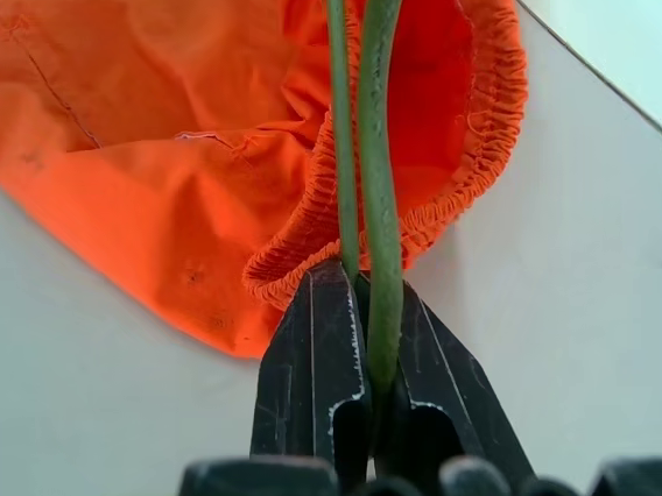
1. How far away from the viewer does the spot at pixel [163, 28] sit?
About 0.187 m
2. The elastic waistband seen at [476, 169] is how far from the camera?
About 0.106 m
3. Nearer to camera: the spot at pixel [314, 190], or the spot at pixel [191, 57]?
The spot at pixel [314, 190]
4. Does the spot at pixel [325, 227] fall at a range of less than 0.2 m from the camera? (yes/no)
Yes
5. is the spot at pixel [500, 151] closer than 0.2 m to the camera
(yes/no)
Yes
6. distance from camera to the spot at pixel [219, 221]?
About 0.147 m
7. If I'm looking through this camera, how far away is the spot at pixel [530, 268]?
About 0.175 m
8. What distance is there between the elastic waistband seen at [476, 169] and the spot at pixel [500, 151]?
About 0.007 m
